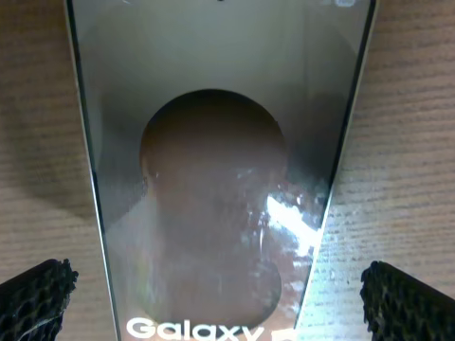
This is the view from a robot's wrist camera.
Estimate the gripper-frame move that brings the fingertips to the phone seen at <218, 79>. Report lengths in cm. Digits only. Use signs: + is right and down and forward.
(0.1, -5.8, 1.5)
